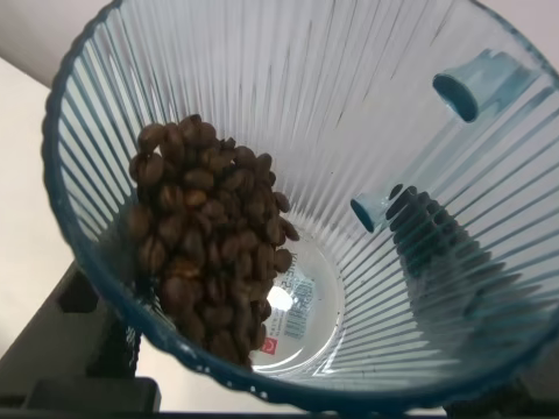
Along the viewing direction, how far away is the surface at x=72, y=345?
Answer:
67 millimetres
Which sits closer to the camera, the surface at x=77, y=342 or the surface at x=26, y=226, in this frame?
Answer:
The surface at x=77, y=342
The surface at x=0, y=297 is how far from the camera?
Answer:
266 millimetres
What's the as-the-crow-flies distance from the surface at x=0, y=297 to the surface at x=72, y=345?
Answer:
267 millimetres
